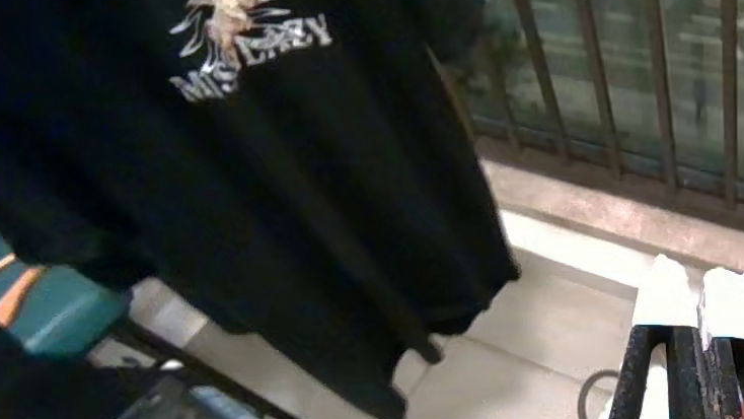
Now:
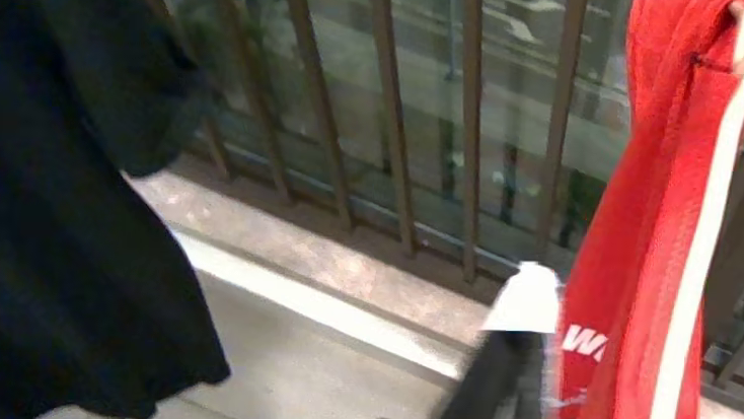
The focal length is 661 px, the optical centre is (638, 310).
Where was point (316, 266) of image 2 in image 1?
[593, 215]
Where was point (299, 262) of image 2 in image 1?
[578, 213]
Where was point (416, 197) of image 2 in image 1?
[677, 134]
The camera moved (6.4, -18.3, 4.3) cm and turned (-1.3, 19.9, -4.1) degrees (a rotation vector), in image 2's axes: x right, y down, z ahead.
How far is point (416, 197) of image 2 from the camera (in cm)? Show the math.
In image 1: (677, 134)
Lens distortion: small
Corrected for the turn = (677, 134) rotated by (1.3, -19.9, 4.1) degrees = (456, 106)
Parallax in y = 106 - 197 = -91 px
Pixels from centre = 106 - 310 = -204 px
Depth = (focal length * move down - pixels from centre * move ahead) / parallax = (661 * (-18.3) - (-204) * 4.3) / (-91) = (-12096.3 - (-877.2)) / (-91) = -11219.1 / (-91) = 123.3 cm
